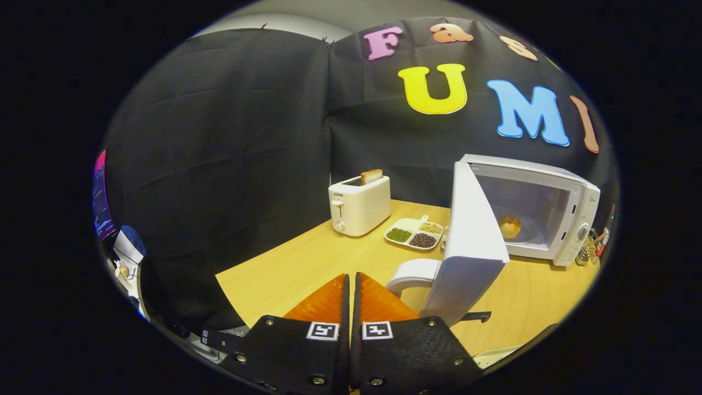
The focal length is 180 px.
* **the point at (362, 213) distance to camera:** 49.3 centimetres
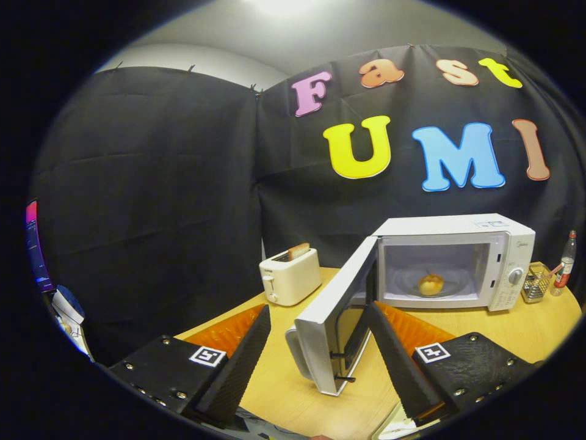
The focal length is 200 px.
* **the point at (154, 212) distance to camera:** 66.6 centimetres
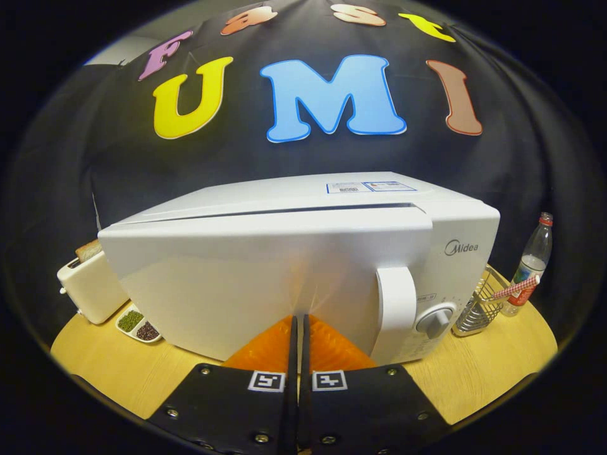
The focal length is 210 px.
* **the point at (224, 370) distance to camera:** 6.2 centimetres
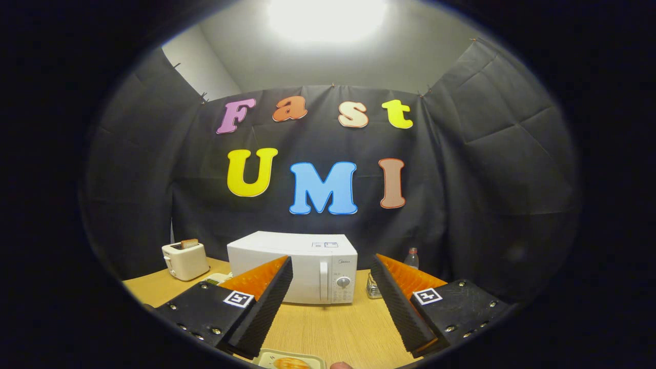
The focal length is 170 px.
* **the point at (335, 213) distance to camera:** 82.1 centimetres
